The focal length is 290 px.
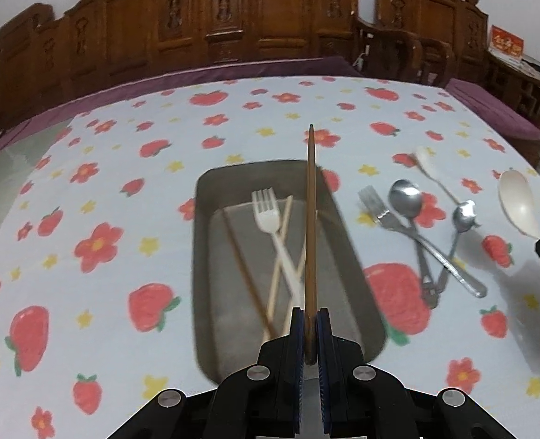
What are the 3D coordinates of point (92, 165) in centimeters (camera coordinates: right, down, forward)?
(-30.2, -9.5, 41.1)

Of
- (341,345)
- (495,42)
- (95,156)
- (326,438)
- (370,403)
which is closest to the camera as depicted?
(370,403)

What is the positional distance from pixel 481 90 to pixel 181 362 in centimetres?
161.2

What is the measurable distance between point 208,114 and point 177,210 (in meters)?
0.251

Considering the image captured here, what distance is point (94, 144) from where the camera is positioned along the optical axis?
464 millimetres

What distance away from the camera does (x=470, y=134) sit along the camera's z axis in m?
0.468

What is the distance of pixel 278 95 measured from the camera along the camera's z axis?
1.806 ft

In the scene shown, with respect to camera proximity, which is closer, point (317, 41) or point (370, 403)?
point (370, 403)

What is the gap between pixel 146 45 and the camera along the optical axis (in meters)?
1.043

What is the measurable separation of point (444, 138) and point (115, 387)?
0.594 metres

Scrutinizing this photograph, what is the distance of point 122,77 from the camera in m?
1.097

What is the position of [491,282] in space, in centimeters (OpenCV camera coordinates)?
(23.6, 6.3, 23.4)

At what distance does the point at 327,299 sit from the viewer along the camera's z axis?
0.776 ft

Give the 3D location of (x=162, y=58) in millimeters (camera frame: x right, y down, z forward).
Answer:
(-503, -728, 1085)

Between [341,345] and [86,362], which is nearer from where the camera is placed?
[341,345]

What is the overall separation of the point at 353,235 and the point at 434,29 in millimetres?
1465

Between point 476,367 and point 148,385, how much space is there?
27.9 cm

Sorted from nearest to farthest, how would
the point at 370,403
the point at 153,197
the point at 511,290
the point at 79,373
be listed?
the point at 370,403 → the point at 79,373 → the point at 511,290 → the point at 153,197

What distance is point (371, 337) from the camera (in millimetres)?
186

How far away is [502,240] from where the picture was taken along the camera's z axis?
10.76 inches

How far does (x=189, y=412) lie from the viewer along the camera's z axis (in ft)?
0.202

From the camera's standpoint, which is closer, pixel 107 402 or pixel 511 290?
pixel 107 402

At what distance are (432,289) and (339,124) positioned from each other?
0.319 metres
